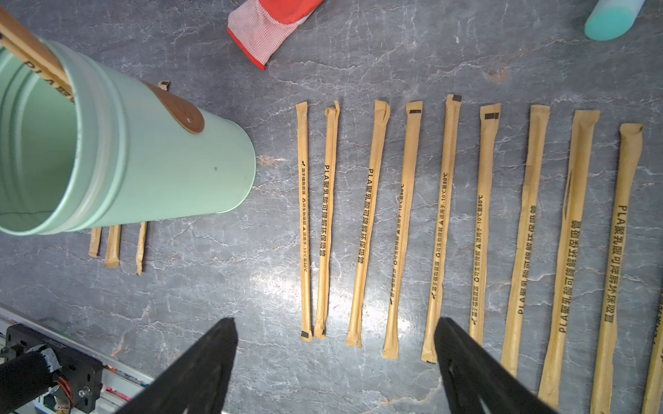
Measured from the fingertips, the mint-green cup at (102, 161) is 15 centimetres away.
